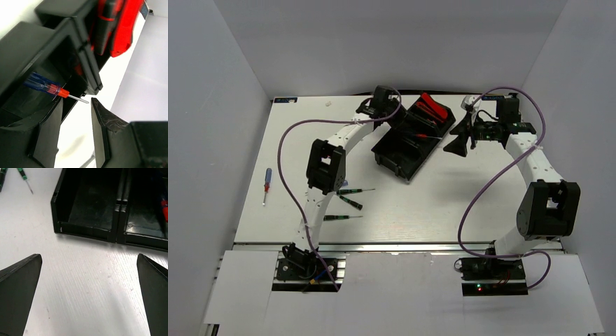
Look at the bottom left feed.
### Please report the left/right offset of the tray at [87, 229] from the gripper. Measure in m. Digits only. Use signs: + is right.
-0.011

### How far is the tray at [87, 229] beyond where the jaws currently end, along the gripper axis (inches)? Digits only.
5.5

